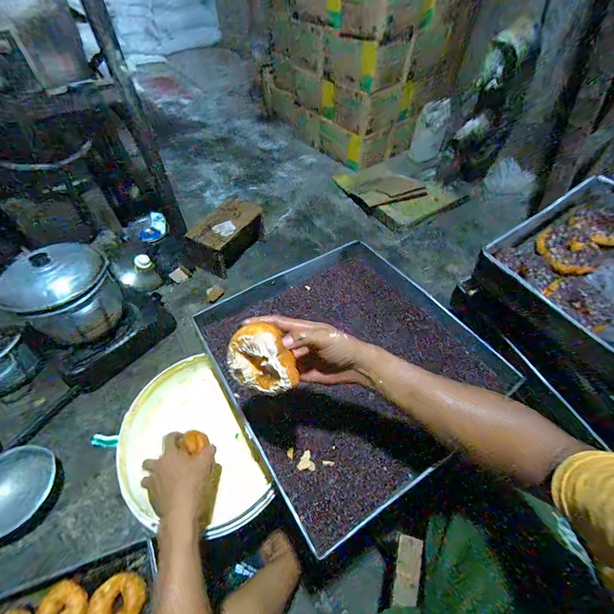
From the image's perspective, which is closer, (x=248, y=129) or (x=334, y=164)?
(x=334, y=164)

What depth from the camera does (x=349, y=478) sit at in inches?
18.60

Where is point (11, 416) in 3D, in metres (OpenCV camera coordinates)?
(-0.829, 0.306, 0.855)

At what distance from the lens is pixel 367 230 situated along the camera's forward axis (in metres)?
1.51

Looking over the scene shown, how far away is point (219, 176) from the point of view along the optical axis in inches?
70.21

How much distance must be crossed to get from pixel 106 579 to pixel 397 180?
1836 mm

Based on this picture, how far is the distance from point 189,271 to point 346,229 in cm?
77.5

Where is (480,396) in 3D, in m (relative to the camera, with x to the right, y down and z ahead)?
(0.218, 0.112, 0.383)

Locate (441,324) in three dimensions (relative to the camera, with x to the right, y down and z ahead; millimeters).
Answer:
(279, 36, 634)

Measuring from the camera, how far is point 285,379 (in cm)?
34.4

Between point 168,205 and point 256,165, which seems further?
point 256,165

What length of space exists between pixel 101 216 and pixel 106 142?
0.906ft

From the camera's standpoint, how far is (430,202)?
161.9cm

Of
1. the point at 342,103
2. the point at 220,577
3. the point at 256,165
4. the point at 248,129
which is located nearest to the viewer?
the point at 220,577

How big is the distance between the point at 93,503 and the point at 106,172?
1.13 metres

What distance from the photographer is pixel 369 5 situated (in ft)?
4.15

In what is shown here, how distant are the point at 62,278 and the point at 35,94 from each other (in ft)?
2.01

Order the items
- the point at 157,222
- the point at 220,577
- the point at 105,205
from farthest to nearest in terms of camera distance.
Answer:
the point at 157,222
the point at 105,205
the point at 220,577

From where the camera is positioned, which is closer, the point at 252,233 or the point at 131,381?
the point at 131,381

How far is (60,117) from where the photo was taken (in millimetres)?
1029

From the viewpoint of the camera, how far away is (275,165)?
1.85m

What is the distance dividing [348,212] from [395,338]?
101.3 cm

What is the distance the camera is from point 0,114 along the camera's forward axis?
2.984ft
